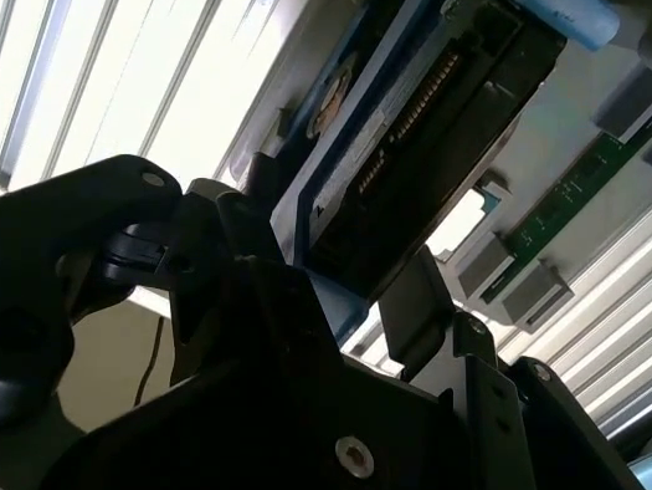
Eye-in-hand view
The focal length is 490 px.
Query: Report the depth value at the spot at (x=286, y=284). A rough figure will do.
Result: 0.09 m
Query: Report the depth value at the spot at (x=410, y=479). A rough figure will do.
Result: 0.07 m
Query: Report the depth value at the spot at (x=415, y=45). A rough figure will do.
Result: 0.11 m
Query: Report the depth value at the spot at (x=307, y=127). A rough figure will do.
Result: 0.20 m
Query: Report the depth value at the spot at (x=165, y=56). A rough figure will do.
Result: 0.23 m
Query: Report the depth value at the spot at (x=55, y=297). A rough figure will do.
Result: 0.07 m
